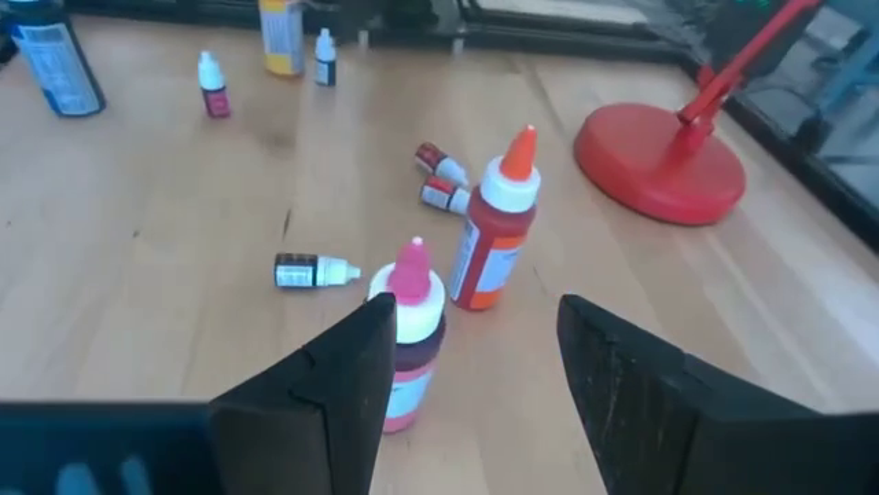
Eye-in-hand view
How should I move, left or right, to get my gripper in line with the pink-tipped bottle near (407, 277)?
left
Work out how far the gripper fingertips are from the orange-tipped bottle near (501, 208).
11.6 centimetres
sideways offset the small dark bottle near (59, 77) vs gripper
27.6 centimetres left
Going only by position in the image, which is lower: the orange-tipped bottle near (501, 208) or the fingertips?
the fingertips
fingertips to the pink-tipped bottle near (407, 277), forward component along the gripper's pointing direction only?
3.9 centimetres
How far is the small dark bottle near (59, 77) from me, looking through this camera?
30.7 centimetres
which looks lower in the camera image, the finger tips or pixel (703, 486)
pixel (703, 486)
